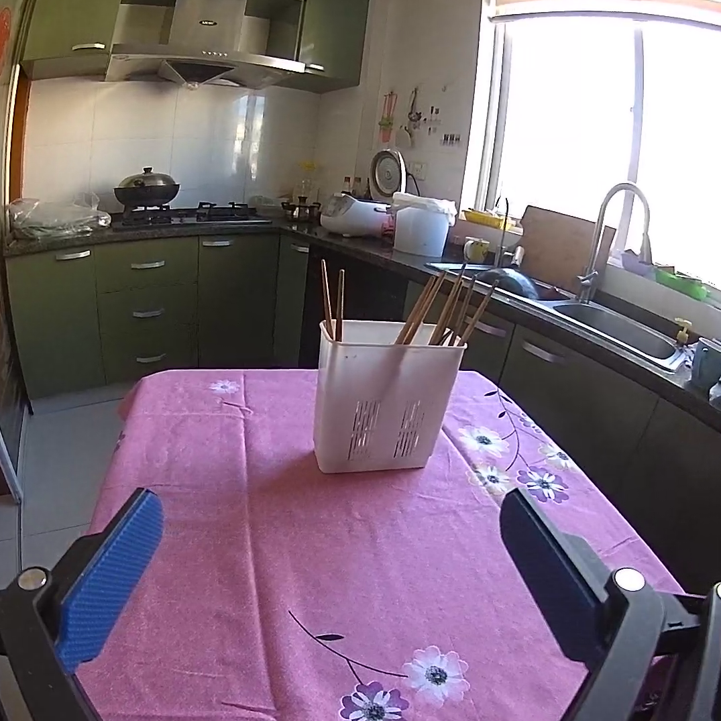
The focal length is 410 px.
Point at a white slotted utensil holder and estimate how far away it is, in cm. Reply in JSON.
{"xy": [388, 396], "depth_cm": 40.6}
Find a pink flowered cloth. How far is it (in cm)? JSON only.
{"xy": [335, 577], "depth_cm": 31.9}
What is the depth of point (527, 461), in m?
0.495
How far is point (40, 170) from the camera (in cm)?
149.9
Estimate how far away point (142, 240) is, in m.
1.534
